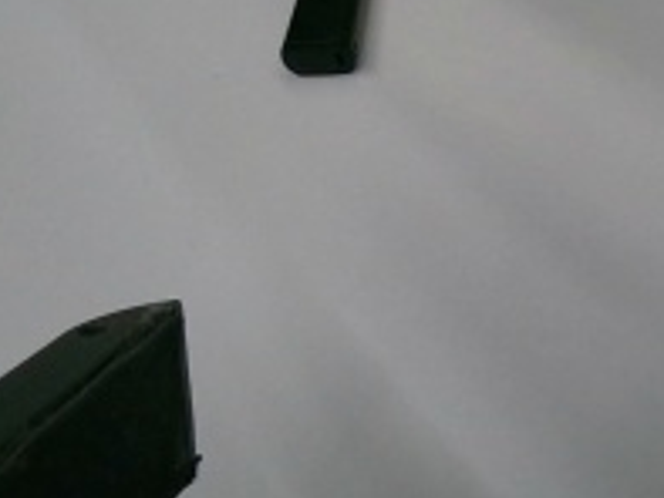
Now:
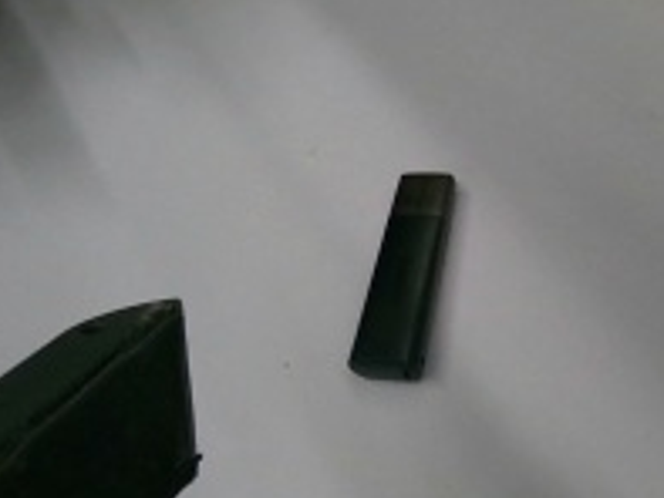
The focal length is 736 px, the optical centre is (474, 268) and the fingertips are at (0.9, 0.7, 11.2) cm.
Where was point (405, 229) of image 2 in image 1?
out of view
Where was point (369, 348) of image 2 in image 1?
[302, 33]
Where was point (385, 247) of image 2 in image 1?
out of view
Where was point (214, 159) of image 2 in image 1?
out of view
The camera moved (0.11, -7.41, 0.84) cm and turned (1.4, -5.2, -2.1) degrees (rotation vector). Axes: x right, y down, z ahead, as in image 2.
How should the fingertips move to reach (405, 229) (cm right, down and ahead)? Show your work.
In image 1: out of view, so can't triangulate
Depth by eye ≈ 19.8 cm
Right of the camera = (x - centre x) × depth / focal length = (405 - 474) × 19.8 / 736 = -1.9 cm
Down from the camera = (y - centre y) × depth / focal length = (229 - 268) × 19.8 / 736 = -1.0 cm
Offset = (right, down, depth) - fingertips = (-1.9, -1.0, 19.8) - (0.9, 0.7, 11.2) = (-2.8, -1.7, 8.6) cm
Is that point where the fingertips would close? no
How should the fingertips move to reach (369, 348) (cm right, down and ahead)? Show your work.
In image 1: (302, 33)
Lens distortion: small
With the camera's turn undone = (302, 33) rotated by (-1.4, 5.2, 2.1) degrees = (380, 52)
Shift in y = 52 - 348 = -296 px
Pixels from centre = 52 - 268 = -216 px
Depth = (focal length × move down - pixels from centre × move ahead) / shift = (736 × (-7.41) - (-216) × 0.84) / (-296) = (-5453.76 - (-181.44)) / (-296) = -5272.32 / (-296) = 17.8 cm
Right of the camera = (x - centre x) × depth / focal length = (369 - 474) × 17.8 / 736 = -2.5 cm
Down from the camera = (y - centre y) × depth / focal length = (348 - 268) × 17.8 / 736 = 1.9 cm
Offset = (right, down, depth) - fingertips = (-2.5, 1.9, 17.8) - (0.9, 0.7, 11.2) = (-3.4, 1.2, 6.6) cm
Is that point where the fingertips would close? no
